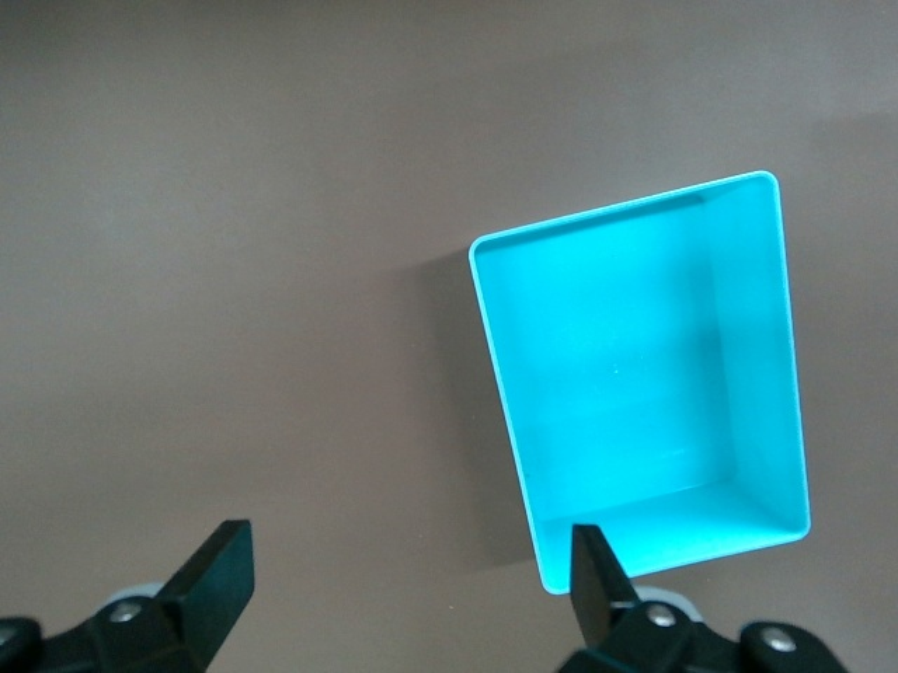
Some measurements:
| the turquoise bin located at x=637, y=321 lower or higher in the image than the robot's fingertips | higher |
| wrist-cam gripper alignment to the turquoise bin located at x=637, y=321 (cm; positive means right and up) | (19, 3) |
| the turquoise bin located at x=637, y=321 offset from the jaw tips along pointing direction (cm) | 37 |
